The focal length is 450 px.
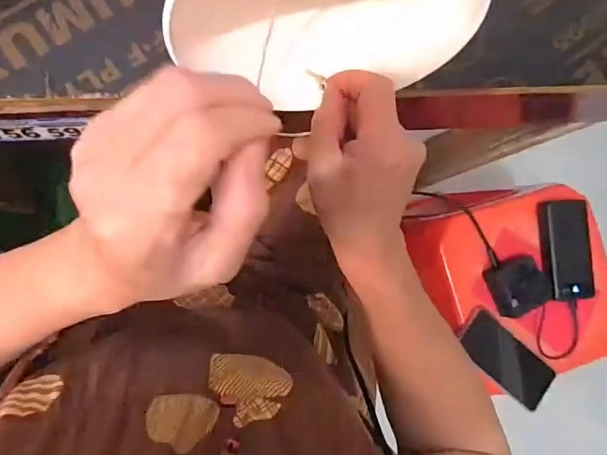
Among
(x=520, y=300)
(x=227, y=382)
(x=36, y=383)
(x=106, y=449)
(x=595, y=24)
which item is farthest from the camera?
(x=520, y=300)

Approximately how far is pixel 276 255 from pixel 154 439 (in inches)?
11.58

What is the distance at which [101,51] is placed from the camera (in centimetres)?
29.3

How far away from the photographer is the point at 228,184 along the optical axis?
0.17 m

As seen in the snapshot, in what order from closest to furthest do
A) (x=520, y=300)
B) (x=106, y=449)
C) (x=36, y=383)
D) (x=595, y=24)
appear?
(x=106, y=449), (x=36, y=383), (x=595, y=24), (x=520, y=300)

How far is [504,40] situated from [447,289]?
44.1 centimetres

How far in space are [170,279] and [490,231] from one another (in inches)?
27.79

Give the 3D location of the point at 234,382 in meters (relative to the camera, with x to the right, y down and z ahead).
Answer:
(-0.048, 0.106, 0.307)

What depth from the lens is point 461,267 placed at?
737 mm

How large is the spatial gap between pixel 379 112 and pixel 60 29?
0.21 metres

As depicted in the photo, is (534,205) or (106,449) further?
(534,205)

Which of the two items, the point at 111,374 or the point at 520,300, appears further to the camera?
the point at 520,300

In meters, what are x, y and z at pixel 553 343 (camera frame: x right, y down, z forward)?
(0.398, 0.186, 0.760)

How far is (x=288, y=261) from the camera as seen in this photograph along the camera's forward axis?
518 millimetres

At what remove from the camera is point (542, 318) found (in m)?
0.75

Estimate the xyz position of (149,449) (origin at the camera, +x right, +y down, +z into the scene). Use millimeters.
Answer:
(-81, 116, 231)

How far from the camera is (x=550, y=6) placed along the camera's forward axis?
37.8 centimetres

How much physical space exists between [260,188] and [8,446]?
173mm

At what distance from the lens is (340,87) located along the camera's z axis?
29.9cm

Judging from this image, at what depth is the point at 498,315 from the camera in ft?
2.42

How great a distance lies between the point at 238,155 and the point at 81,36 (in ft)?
0.66

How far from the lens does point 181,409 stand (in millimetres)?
265

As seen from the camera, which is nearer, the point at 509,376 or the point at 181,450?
the point at 181,450
